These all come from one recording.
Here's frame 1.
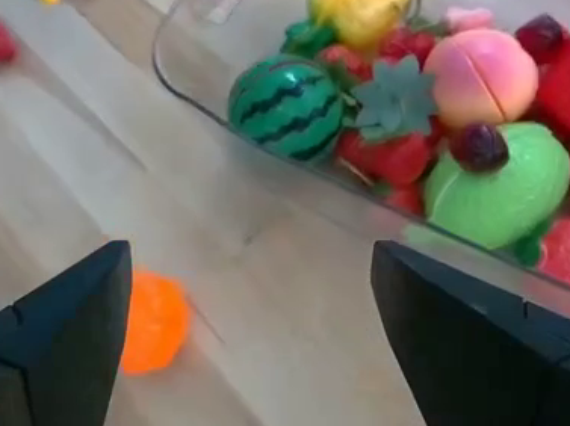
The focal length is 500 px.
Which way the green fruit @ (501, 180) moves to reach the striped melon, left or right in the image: left.
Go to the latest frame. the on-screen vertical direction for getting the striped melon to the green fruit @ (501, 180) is down
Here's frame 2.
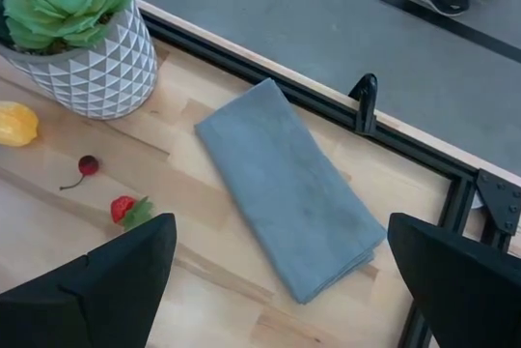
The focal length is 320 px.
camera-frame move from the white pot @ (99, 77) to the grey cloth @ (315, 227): 217 millimeters right, 153 millimeters down and 61 millimeters forward
